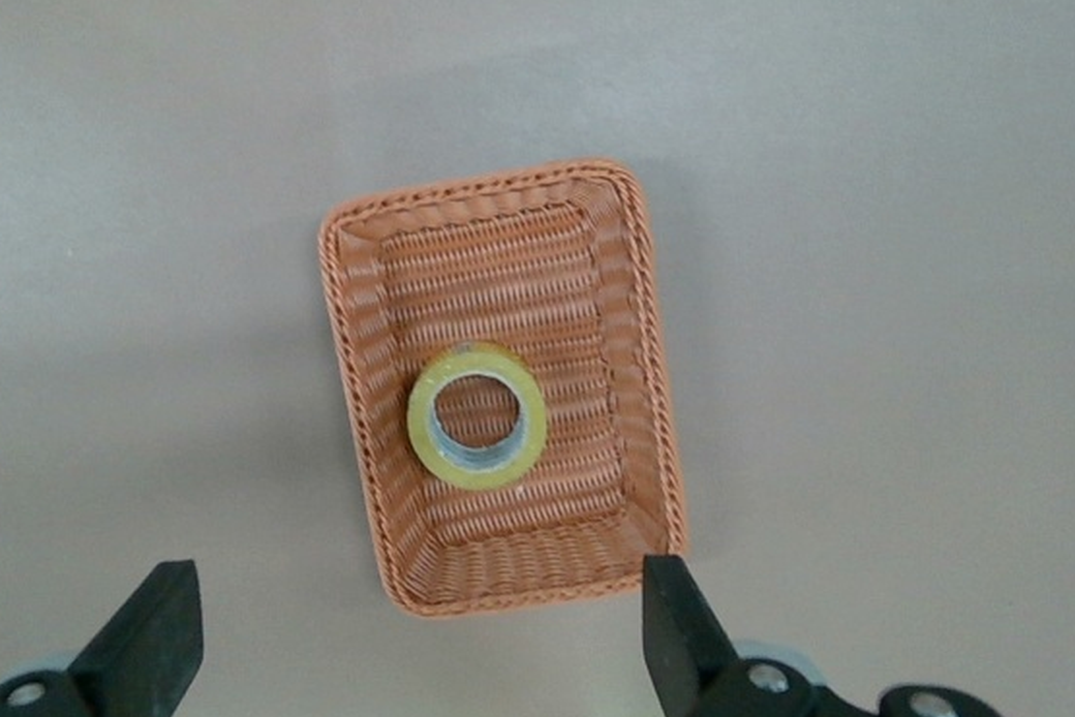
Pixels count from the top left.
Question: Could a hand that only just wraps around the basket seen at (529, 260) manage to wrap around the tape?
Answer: Yes.

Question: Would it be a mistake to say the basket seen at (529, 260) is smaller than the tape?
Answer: Yes.

